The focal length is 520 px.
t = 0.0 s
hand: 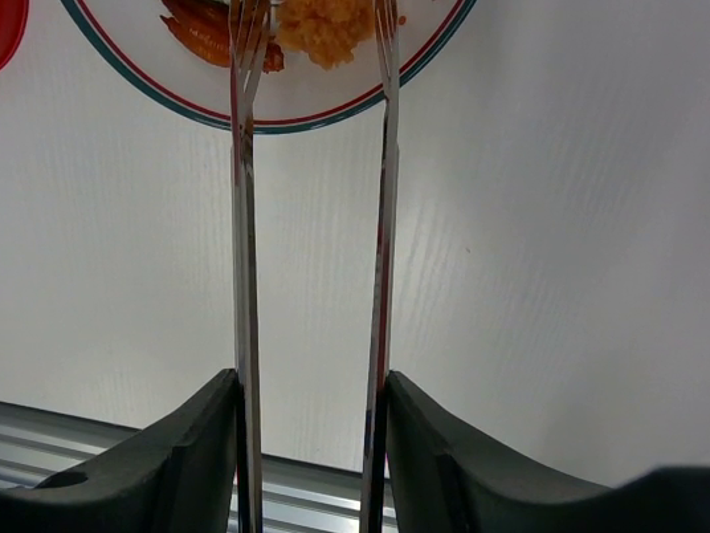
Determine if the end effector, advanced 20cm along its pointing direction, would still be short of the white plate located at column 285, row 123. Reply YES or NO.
NO.
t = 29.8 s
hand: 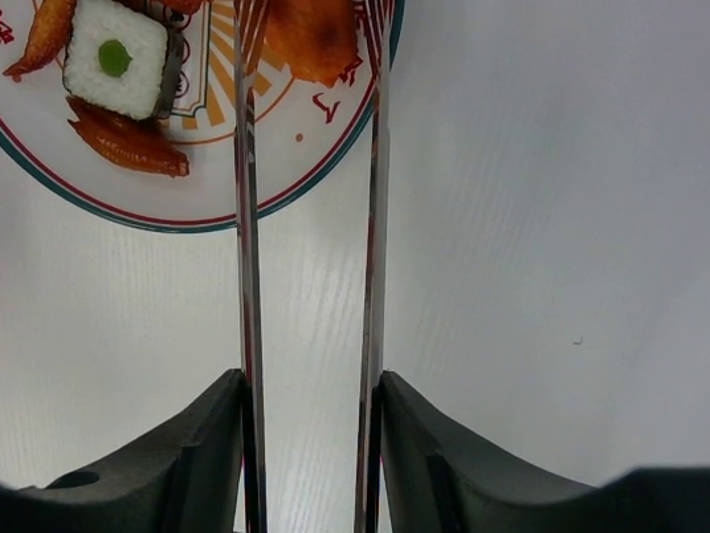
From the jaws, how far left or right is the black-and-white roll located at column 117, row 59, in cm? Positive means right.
-8.0
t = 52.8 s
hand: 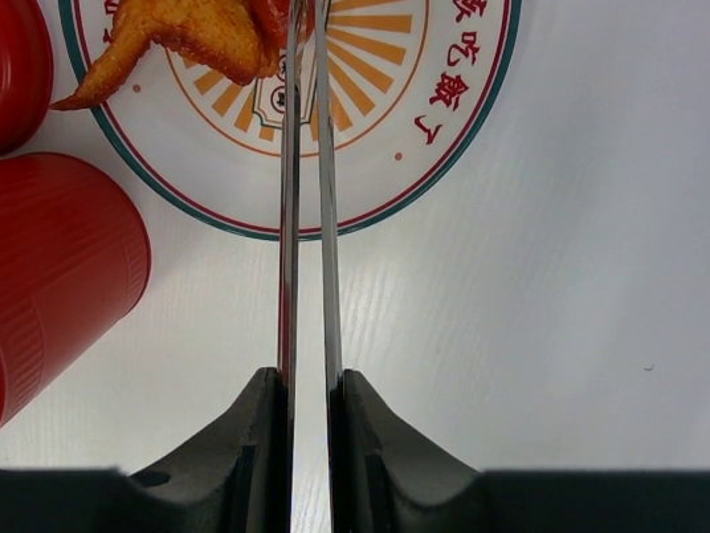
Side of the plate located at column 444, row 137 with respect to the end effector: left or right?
right
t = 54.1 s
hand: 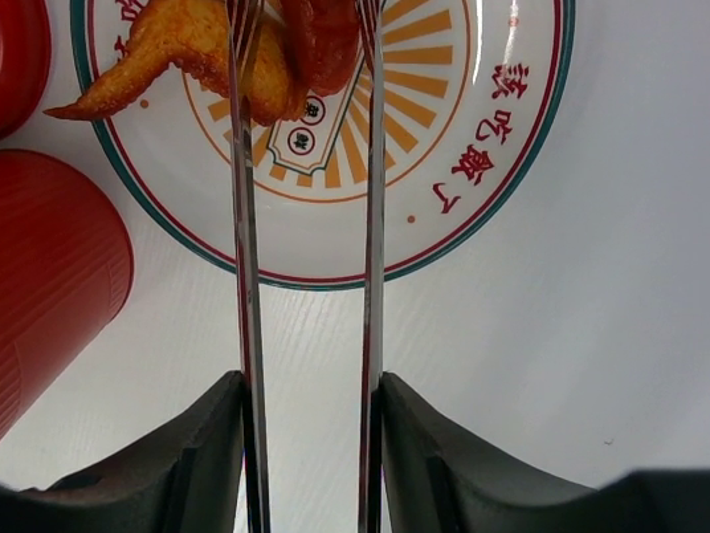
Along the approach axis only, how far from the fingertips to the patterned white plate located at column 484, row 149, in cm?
12.0
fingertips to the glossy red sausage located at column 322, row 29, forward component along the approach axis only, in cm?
13.0
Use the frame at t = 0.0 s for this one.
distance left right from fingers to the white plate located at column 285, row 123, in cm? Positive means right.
-1.2
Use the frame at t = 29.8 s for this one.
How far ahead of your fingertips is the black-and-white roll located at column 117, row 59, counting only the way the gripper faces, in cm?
13.7
